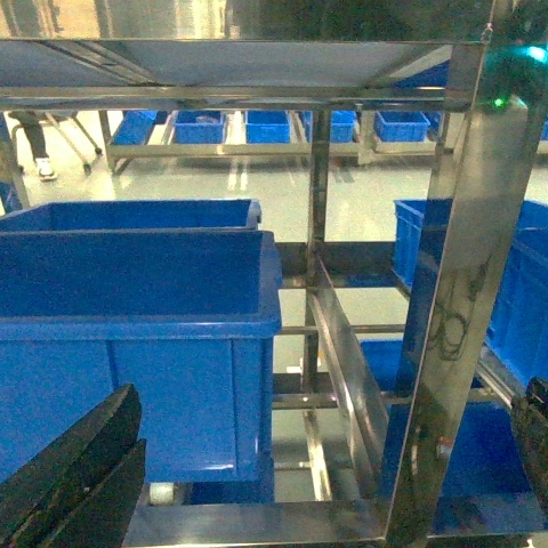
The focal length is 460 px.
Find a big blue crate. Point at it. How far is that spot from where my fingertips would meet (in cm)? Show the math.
Where the fingertips would meet: at (332, 389), depth ≈ 10.0 cm
Big blue crate: at (143, 214), depth ≈ 99.4 cm
Ahead = object depth − fingertip depth = 99.4 − 10.0 = 89.4 cm
Right of the fingertips ≈ -33.0 cm
Down from the fingertips ≈ -17.7 cm
Distance = √(ahead² + right² + down²) = √(89.4² + (-33.0)² + (-17.7)²) = 96.9 cm
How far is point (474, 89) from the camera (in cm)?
20.8
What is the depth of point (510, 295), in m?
0.581
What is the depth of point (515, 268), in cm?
56.7
